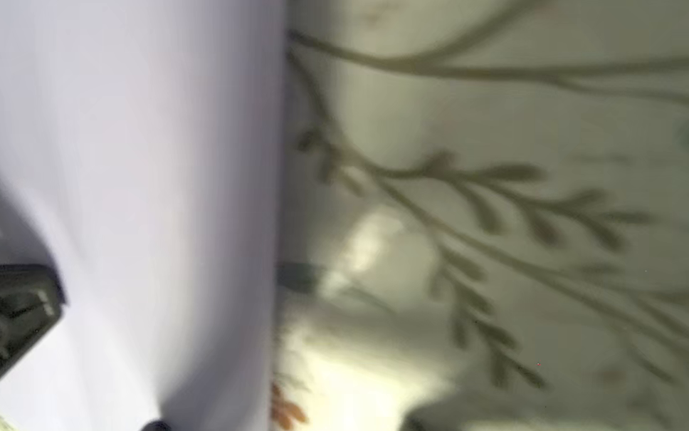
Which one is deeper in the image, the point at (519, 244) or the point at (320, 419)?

point at (320, 419)

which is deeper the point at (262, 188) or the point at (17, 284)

point at (17, 284)

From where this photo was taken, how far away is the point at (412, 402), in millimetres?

96

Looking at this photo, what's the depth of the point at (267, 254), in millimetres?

91

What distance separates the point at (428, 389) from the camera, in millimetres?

93

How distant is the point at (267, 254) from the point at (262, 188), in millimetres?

14

